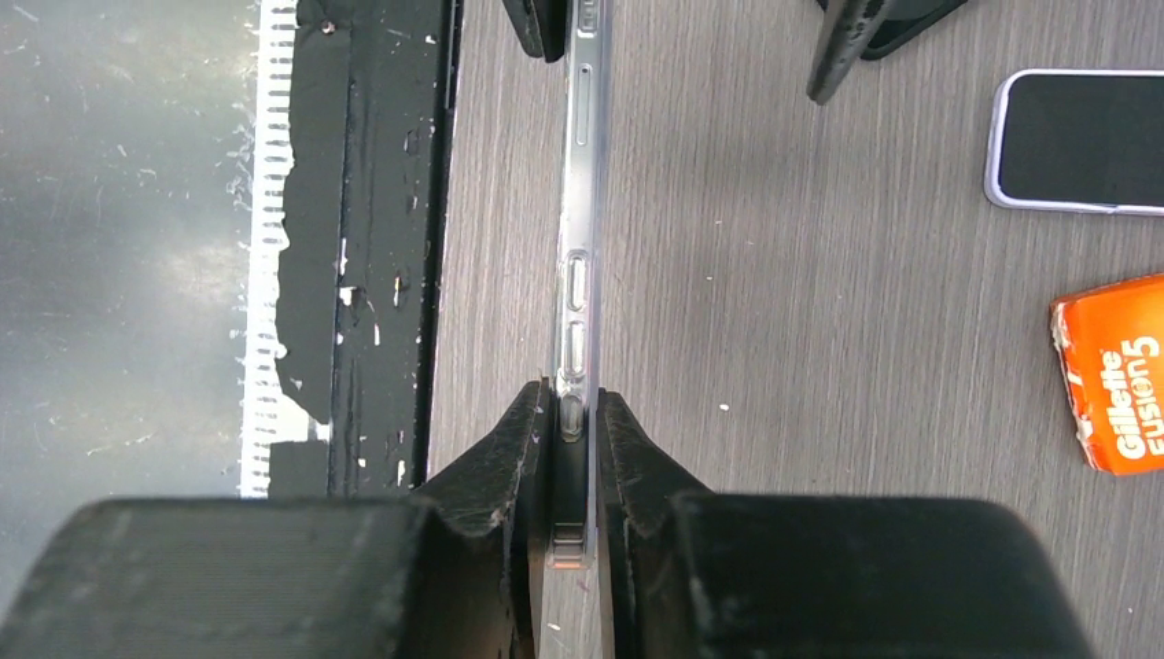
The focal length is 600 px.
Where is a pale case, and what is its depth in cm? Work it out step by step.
Position in the image: (1080, 137)
Edge pixels: (1073, 212), (1076, 69)
Apparent span = √((1076 - 1073)² + (212 - 69)²) = 143 px
True span ≈ 7.9 cm
Depth = focal length · true span / apparent span = 600 · 7.9 / 143 = 33.1 cm
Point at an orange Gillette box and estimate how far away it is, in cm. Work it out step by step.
Position in the image: (1113, 393)
Edge pixels: (1107, 286), (1107, 471)
Apparent span = 471 - 286 = 185 px
True span ≈ 10.1 cm
Depth = focal length · true span / apparent span = 600 · 10.1 / 185 = 32.8 cm
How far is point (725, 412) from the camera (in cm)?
37.2
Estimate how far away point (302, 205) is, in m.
0.399
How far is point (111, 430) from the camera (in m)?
0.430
